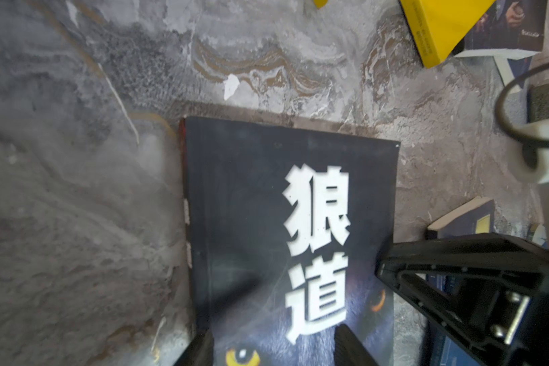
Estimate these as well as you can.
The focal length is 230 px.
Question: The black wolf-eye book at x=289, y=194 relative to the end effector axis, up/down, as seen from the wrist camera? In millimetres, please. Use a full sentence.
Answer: In the gripper frame, the black wolf-eye book at x=289, y=194's up/down displacement from the approach line is 40 millimetres up.

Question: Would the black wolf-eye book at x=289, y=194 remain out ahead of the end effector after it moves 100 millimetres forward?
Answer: No.

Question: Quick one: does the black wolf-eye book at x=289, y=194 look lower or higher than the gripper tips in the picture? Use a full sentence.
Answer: In the picture, the black wolf-eye book at x=289, y=194 appears higher than the gripper tips.

